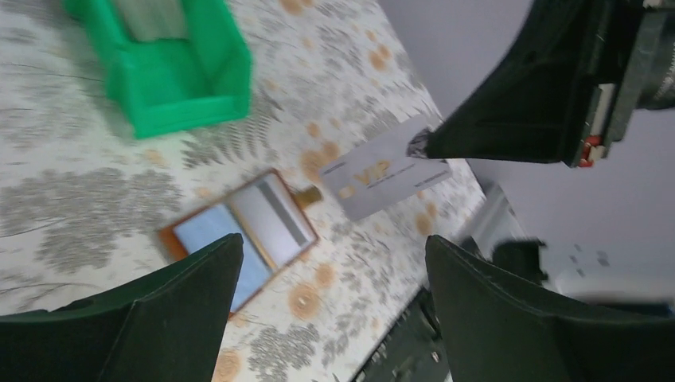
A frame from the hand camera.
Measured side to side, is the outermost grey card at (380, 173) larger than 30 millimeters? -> yep
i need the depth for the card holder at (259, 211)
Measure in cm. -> 37.2
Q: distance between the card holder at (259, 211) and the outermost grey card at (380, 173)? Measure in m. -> 0.177
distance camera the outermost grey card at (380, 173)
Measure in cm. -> 24.3
